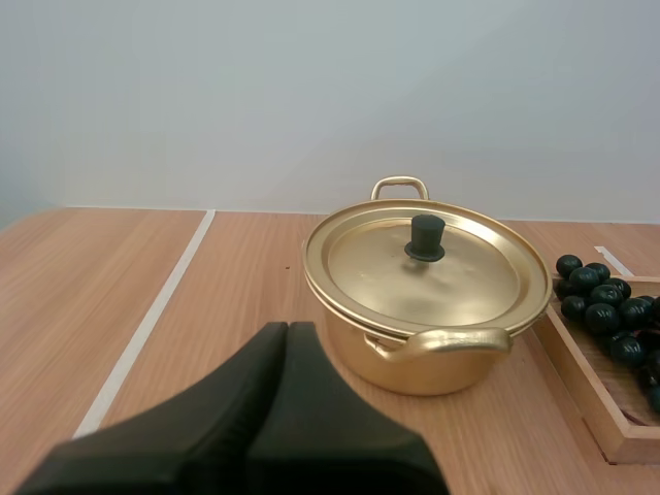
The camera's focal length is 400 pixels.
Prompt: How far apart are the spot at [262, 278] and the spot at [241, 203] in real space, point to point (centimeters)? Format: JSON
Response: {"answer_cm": 14.6}

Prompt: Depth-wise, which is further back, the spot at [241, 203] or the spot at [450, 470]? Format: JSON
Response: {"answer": "spot at [241, 203]"}

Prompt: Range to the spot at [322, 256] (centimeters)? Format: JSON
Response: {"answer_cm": 28.5}

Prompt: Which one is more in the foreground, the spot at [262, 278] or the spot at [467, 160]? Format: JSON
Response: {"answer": "spot at [262, 278]"}

